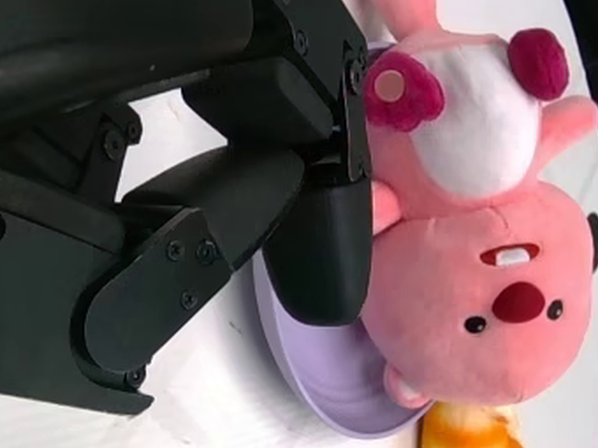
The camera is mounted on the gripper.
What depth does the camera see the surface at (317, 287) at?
6.2in
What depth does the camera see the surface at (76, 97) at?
2.8in
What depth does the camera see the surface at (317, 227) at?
5.9in
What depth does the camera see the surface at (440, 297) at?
12.8in
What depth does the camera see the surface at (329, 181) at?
5.9in
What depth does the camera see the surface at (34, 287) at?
3.5in
